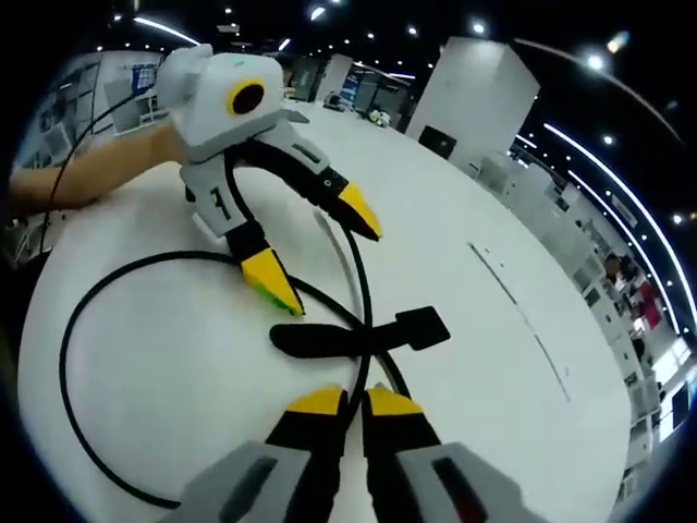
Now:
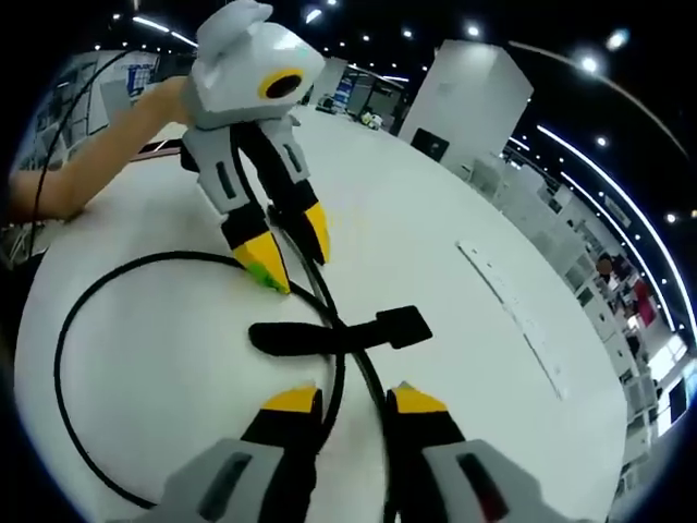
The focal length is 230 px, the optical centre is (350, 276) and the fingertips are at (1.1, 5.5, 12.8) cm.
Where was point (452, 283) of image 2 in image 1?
[467, 284]
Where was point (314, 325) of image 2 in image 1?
[337, 326]
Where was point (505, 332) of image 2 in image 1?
[516, 333]
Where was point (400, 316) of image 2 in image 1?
[418, 317]
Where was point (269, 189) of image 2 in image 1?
[290, 182]
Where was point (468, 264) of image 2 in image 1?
[482, 263]
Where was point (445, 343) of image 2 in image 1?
[462, 344]
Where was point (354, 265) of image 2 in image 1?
[372, 265]
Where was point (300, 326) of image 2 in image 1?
[323, 327]
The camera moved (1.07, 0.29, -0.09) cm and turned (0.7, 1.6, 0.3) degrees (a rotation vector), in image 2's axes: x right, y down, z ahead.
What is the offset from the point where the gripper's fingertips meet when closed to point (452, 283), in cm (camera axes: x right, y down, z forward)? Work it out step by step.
In image 1: (467, 284)
Lens distortion: small
With the camera's turn undone = (467, 284) rotated by (-0.7, -1.6, -0.3) degrees = (459, 286)
Parallax in x = 459 - 452 = 7 px, too small to triangulate
Depth ≈ 25.3 cm
Right of the camera ≈ 12.0 cm
Down from the camera ≈ 0.8 cm
From the fingertips = (right, down, depth) - fingertips = (12.0, 0.8, 25.3) - (1.1, 5.5, 12.8) = (10.9, -4.7, 12.5) cm
Between the fingers? no
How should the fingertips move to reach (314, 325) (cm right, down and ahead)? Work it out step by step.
In image 1: (337, 326)
Lens distortion: small
With the camera's turn undone = (337, 326) rotated by (-0.7, -1.6, -0.3) degrees = (331, 329)
Parallax in x = 331 - 314 = 17 px
Pixels from centre = 331 - 350 = -19 px
Depth = (focal length * move right - pixels from centre * move ahead) / parallax = (230 * 1.07 - (-19) * (-0.09)) / 17 = (246.1 - 1.71) / 17 = 244.39 / 17 = 14.4 cm
Right of the camera = (x - centre x) * depth / focal length = (314 - 350) * 14.4 / 230 = -2.3 cm
Down from the camera = (y - centre y) * depth / focal length = (325 - 276) * 14.4 / 230 = 3.1 cm
From the fingertips = (right, down, depth) - fingertips = (-2.3, 3.1, 14.4) - (1.1, 5.5, 12.8) = (-3.4, -2.4, 1.6) cm
Between the fingers? no
